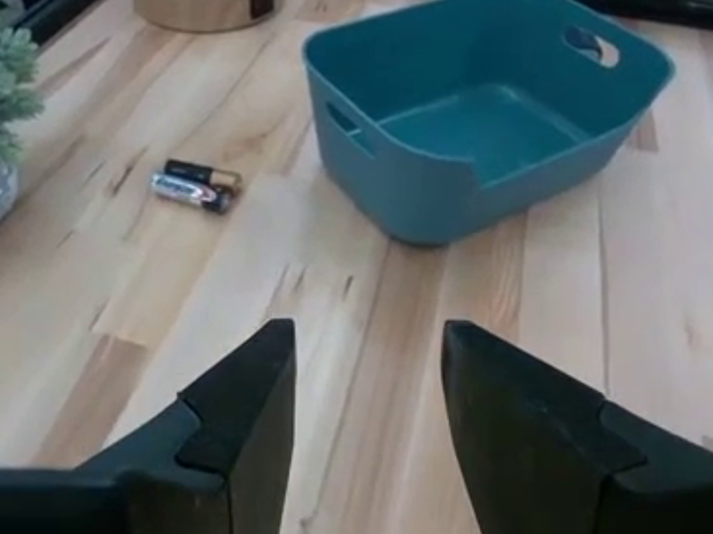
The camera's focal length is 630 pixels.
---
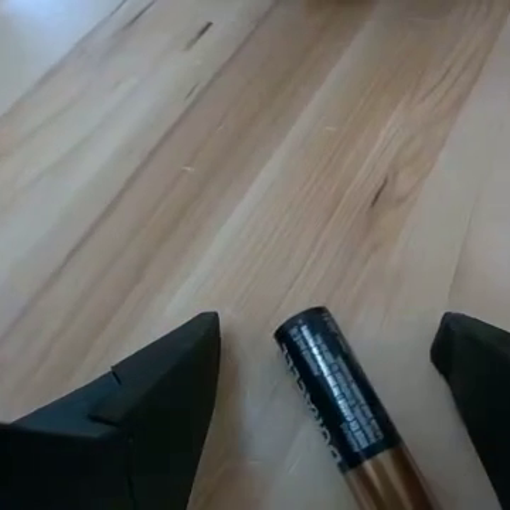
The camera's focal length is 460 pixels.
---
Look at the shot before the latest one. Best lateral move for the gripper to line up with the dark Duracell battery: left.
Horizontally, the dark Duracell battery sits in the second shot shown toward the right.
